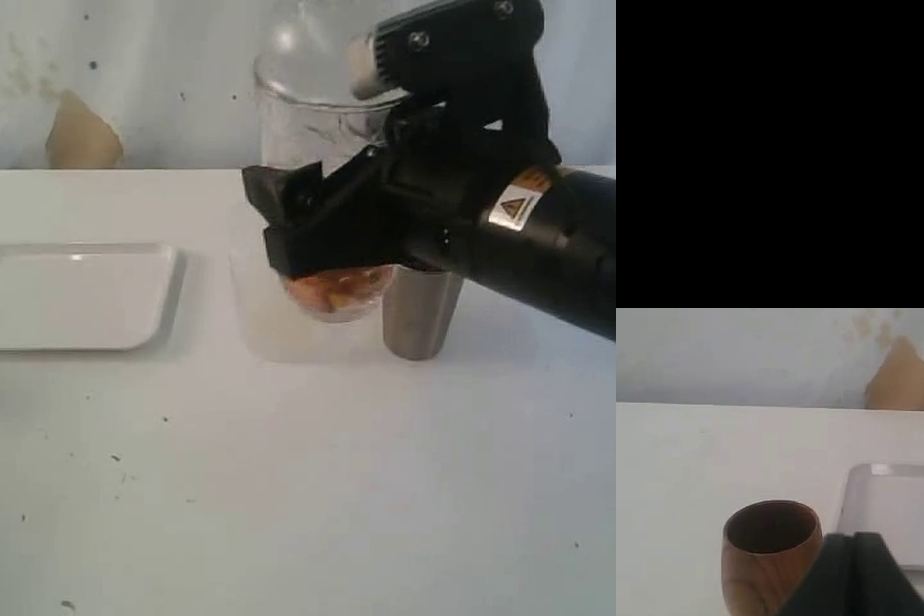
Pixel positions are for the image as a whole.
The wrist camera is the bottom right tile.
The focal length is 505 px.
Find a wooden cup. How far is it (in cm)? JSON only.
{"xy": [771, 557], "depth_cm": 31.7}
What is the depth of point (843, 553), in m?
0.102
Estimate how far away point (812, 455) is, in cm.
61.0
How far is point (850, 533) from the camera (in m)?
0.463
